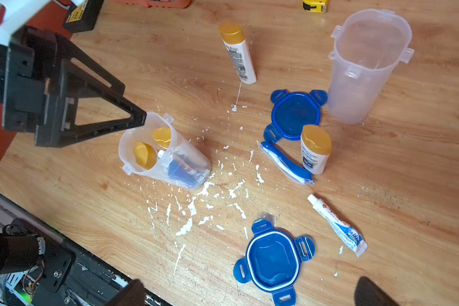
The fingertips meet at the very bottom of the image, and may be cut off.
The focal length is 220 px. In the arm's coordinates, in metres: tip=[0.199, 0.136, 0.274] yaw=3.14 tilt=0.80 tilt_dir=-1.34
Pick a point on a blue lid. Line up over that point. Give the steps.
Blue lid: pixel (297, 112)
Going straight down, the gripper lands at: (291, 254)
Offset right in the image ~ 0.022 m
Offset up in the image ~ 0.225 m
Image right, in the arm's axes = (cos(yaw), sin(yaw)) = (cos(3.14), sin(3.14)) = (-1.000, 0.002)
Image up, in the arm's axes = (-sin(yaw), cos(yaw)) = (-0.002, -1.000)
Move = offset right * image right + offset up * image up = 0.022 * (-1.000, 0.002) + 0.225 * (-0.002, -1.000) = (-0.022, -0.225) m
New position = tip + move = (0.199, 0.136) + (-0.022, -0.225) = (0.177, -0.089) m
Length of the move = sqrt((-0.022)**2 + (-0.225)**2) = 0.226 m
Lined up before moving (within 0.02 m)? 0.226 >= 0.02, so no
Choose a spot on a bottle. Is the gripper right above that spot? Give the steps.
Bottle: pixel (234, 41)
Going straight down, the gripper lands at: (291, 254)
Offset right in the image ~ -0.064 m
Offset up in the image ~ 0.294 m
Image right, in the arm's axes = (cos(yaw), sin(yaw)) = (cos(3.14), sin(3.14)) = (-1.000, 0.002)
Image up, in the arm's axes = (-sin(yaw), cos(yaw)) = (-0.002, -1.000)
Move = offset right * image right + offset up * image up = -0.064 * (-1.000, 0.002) + 0.294 * (-0.002, -1.000) = (0.063, -0.294) m
New position = tip + move = (0.199, 0.136) + (0.063, -0.294) = (0.262, -0.158) m
Length of the move = sqrt(0.063**2 + (-0.294)**2) = 0.301 m
Lined up (within 0.02 m)? 0.301 >= 0.02, so no
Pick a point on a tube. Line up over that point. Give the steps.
Tube: pixel (346, 232)
Going straight down, the gripper lands at: (291, 254)
Offset right in the image ~ 0.081 m
Offset up in the image ~ 0.030 m
Image right, in the arm's axes = (cos(yaw), sin(yaw)) = (cos(3.14), sin(3.14)) = (-1.000, 0.002)
Image up, in the arm's axes = (-sin(yaw), cos(yaw)) = (-0.002, -1.000)
Move = offset right * image right + offset up * image up = 0.081 * (-1.000, 0.002) + 0.030 * (-0.002, -1.000) = (-0.081, -0.030) m
New position = tip + move = (0.199, 0.136) + (-0.081, -0.030) = (0.118, 0.106) m
Length of the move = sqrt((-0.081)**2 + (-0.030)**2) = 0.086 m
Lined up before moving (within 0.02 m)? 0.086 >= 0.02, so no
